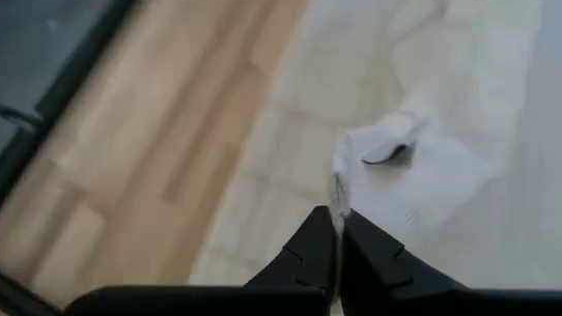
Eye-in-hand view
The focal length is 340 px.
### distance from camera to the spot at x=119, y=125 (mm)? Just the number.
409

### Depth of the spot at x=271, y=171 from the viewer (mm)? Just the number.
342

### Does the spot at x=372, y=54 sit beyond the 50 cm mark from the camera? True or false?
false

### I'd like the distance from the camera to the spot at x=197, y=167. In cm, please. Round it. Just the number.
36

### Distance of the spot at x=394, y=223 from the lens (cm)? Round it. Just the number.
29

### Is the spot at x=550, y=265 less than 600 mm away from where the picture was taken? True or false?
true

